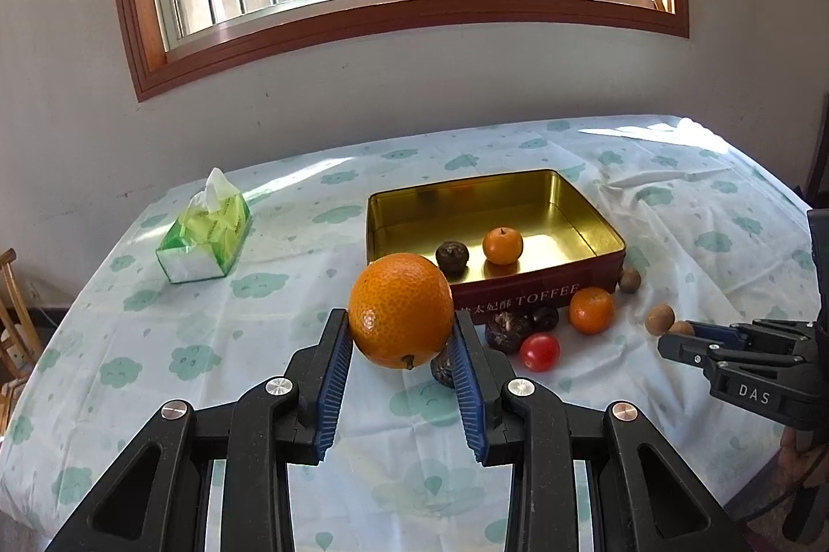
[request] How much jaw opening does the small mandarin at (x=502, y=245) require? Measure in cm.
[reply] Approx. 4cm.
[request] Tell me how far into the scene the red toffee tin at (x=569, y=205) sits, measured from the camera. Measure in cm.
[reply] Approx. 39cm.
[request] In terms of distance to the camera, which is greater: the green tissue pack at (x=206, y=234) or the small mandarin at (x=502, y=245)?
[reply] The green tissue pack.
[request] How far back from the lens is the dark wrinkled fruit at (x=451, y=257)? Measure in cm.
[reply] Approx. 35cm.
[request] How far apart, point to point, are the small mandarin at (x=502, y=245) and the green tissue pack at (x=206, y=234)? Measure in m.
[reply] Approx. 0.34m.
